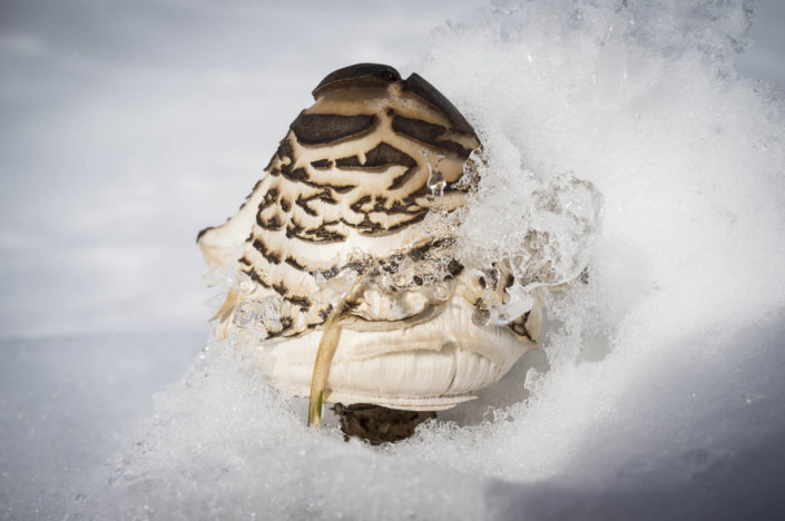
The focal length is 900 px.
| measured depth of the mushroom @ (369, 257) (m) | 0.180 |
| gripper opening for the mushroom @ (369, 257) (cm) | 7.5 |
